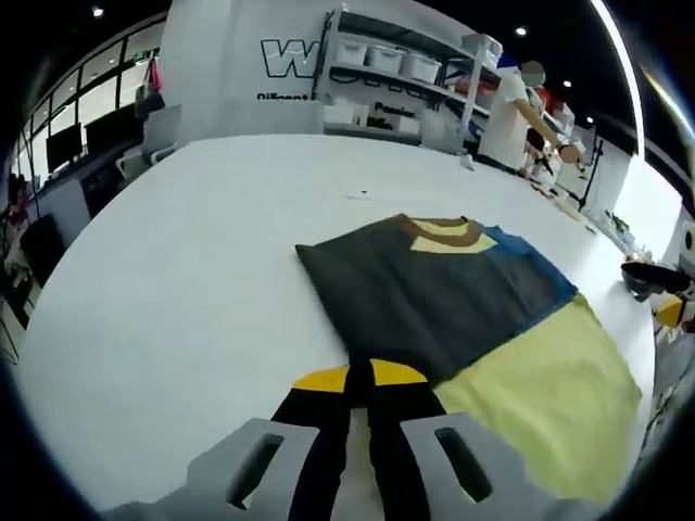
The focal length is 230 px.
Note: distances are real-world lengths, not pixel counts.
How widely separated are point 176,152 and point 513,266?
0.867 metres

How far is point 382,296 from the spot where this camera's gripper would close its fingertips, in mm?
56

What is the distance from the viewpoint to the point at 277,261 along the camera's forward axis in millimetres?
192

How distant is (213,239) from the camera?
0.202 m

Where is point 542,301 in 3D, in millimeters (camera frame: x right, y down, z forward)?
(216, 47, 193)

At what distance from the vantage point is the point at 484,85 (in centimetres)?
194.1

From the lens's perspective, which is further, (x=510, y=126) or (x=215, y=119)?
(x=215, y=119)

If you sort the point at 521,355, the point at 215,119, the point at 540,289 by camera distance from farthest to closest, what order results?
1. the point at 215,119
2. the point at 540,289
3. the point at 521,355

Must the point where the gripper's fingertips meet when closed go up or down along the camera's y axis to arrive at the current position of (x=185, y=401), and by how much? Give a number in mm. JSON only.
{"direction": "down", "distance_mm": 30}

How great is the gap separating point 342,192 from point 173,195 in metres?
0.272

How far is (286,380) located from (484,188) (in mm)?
668

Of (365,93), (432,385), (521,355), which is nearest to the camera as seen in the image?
(432,385)

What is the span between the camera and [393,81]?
194.6 cm

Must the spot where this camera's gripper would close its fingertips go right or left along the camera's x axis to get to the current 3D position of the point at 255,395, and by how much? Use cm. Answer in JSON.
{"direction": "left", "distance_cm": 5.1}

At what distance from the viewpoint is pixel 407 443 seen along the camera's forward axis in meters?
0.047

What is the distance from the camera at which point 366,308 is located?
15.8 centimetres

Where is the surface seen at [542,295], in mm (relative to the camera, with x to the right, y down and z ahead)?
(223, 42, 201)

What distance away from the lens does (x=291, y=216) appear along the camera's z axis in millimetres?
255

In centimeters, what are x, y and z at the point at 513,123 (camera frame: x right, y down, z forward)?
(92.5, -79.0, 90.8)

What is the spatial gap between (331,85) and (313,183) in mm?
2306

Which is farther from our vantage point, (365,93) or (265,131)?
(365,93)

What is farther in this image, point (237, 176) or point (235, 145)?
point (235, 145)

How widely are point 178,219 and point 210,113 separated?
2149mm

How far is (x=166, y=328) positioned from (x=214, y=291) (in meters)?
0.050

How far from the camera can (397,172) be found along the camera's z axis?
47.8 cm

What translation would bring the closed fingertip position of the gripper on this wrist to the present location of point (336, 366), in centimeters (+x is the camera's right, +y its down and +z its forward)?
(-0.8, 1.3, 0.3)

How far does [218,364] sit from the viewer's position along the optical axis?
0.111 metres
